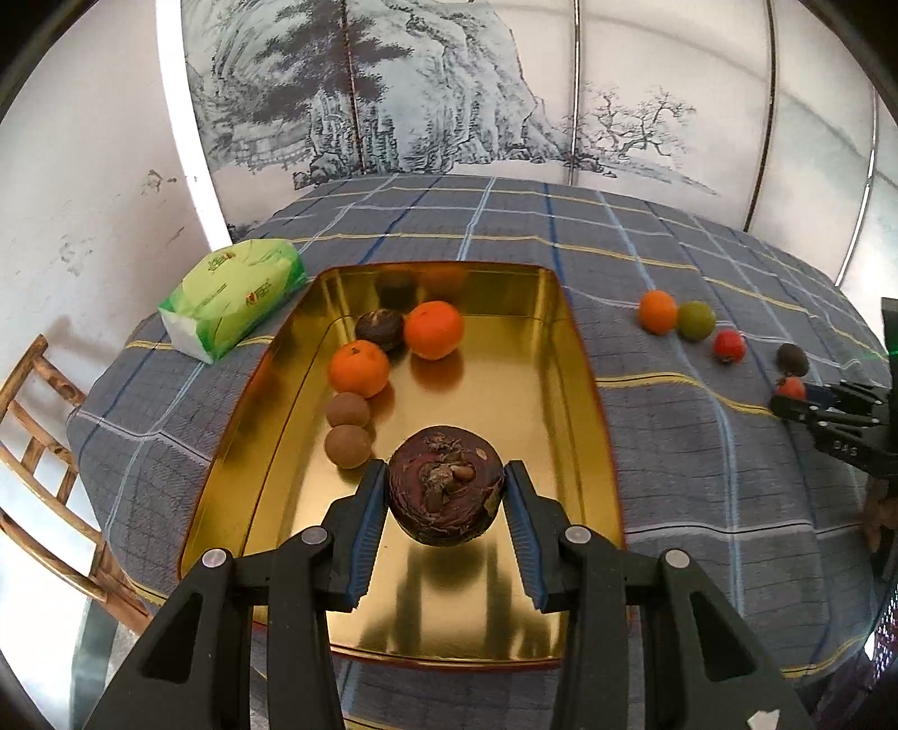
Query: Would the orange fruit at pixel (360, 366) need a longer hook than the large dark brown fruit at pixel (447, 480) to pull it in to the camera?
Result: yes
Query: If you slide a sheet of paper up over the printed photo from its bottom edge, which of the large dark brown fruit at pixel (447, 480) or the orange fruit at pixel (360, 366) gets hidden first?
Result: the large dark brown fruit
